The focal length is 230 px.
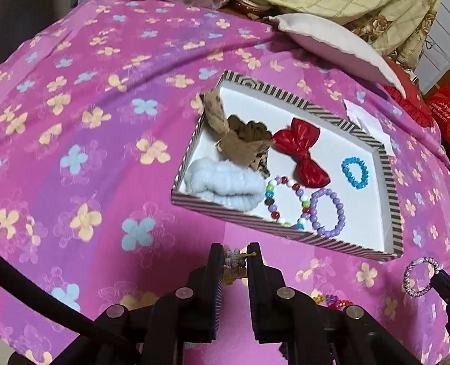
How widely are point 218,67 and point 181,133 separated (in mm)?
187

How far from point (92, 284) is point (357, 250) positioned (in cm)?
31.1

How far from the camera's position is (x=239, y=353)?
0.18 m

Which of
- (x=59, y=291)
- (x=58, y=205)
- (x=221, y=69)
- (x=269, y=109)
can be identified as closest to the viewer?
(x=59, y=291)

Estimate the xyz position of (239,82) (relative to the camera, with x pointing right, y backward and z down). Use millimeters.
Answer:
(22, -340, -164)

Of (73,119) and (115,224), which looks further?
(73,119)

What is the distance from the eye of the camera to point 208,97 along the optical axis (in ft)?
0.84

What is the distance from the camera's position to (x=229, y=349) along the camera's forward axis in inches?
7.10

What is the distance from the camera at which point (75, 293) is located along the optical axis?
0.552 ft

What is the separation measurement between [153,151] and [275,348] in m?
0.27

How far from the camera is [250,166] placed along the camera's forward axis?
0.789ft

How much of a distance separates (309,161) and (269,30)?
477mm

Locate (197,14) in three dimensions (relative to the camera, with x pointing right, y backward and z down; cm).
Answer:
(-8.7, -51.8, -49.3)

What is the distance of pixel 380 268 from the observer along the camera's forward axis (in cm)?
26.5

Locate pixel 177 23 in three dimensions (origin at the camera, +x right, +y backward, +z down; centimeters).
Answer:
(-12.5, -45.5, -40.4)

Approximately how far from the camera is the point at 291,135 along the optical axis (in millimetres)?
310

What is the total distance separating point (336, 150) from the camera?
35.4cm

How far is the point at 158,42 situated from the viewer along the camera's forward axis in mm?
397

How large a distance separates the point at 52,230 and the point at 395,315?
48.8 cm

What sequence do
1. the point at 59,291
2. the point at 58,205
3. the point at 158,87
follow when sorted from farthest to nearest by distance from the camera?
1. the point at 158,87
2. the point at 58,205
3. the point at 59,291

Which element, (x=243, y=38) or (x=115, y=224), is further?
(x=243, y=38)

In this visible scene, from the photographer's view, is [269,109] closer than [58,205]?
No

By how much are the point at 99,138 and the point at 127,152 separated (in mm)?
50
